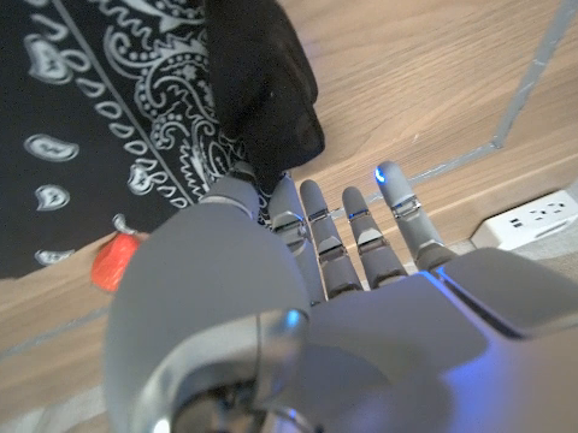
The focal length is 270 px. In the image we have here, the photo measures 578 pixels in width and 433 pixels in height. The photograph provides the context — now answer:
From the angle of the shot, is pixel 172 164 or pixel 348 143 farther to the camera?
pixel 348 143

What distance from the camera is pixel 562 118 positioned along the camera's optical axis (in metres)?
0.289

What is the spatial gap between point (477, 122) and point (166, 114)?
269 millimetres

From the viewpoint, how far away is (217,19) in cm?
10.8

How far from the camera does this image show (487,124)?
0.261 metres

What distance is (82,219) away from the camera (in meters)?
0.205

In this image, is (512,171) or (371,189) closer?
(371,189)

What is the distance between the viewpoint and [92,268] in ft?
0.765

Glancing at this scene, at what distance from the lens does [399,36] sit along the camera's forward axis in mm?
168

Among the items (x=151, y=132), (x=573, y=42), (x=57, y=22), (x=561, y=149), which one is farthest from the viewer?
(x=561, y=149)

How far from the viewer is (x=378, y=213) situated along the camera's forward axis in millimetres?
330

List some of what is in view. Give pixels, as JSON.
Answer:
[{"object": "dark cloth", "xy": [266, 96]}]

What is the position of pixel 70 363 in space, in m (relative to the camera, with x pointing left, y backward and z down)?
(0.344, -0.425, 0.214)

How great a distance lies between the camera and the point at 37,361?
0.383 meters

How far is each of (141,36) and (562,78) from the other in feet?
1.106

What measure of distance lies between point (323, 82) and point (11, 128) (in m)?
0.175

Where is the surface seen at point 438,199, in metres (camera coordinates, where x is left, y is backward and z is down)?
(-0.202, -0.357, -0.021)

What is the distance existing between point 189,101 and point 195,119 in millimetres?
10
